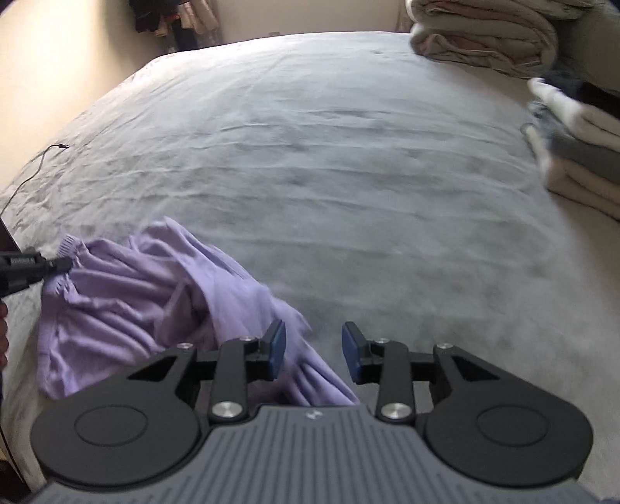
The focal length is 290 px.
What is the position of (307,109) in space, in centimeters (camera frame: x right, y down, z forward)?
(-0.7, -26.4, 46.7)

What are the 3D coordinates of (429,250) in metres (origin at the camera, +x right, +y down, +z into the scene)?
(0.110, -0.007, 0.255)

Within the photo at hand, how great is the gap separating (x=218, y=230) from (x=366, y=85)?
0.459 m

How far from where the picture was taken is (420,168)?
33.3 cm

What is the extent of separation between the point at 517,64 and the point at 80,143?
4.611 feet

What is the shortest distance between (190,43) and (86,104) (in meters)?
1.114

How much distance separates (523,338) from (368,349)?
18.2 cm

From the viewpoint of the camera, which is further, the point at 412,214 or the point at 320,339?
the point at 412,214

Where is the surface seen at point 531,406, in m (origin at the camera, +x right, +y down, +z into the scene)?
(0.054, 0.037, 0.049)

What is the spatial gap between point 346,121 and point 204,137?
24.6cm

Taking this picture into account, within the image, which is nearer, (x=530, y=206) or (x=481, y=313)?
(x=481, y=313)

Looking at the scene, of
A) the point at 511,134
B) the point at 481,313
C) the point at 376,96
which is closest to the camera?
the point at 481,313

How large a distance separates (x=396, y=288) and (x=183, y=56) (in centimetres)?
167.0

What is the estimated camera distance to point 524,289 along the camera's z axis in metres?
0.215

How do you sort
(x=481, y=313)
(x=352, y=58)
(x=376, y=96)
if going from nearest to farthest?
(x=481, y=313) → (x=376, y=96) → (x=352, y=58)

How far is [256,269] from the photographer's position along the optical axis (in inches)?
10.33

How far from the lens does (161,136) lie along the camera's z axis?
0.492 meters

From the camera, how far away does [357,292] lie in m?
0.236

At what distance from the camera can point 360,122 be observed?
42.1 cm

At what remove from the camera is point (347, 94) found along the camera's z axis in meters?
0.503

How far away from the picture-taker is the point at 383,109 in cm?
44.7

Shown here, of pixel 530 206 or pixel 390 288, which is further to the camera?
pixel 530 206

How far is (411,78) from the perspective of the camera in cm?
55.3
